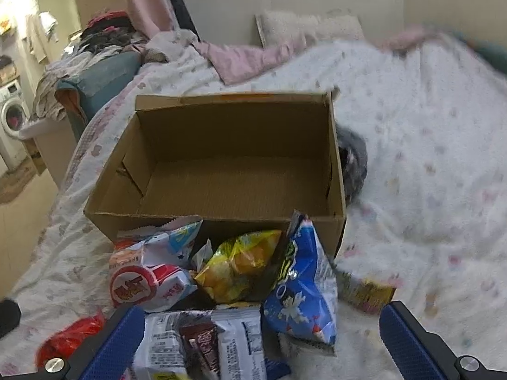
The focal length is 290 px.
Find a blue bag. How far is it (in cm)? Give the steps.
Location: (302, 286)
Endpoints: (295, 338), (319, 243)
Apparent span = sqrt((319 - 295)^2 + (338 - 243)^2) = 98 px
Real span: about 7.6 cm
Depth = focal length * real span / apparent span = 290 * 7.6 / 98 = 22.5 cm
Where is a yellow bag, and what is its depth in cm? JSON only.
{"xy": [239, 265], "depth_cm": 25.3}
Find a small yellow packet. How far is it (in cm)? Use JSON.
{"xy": [369, 295], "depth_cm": 25.4}
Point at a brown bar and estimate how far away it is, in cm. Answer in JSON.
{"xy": [204, 348], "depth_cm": 20.0}
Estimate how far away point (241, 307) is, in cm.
24.0
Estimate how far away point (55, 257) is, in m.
0.370
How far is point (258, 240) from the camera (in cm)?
25.8
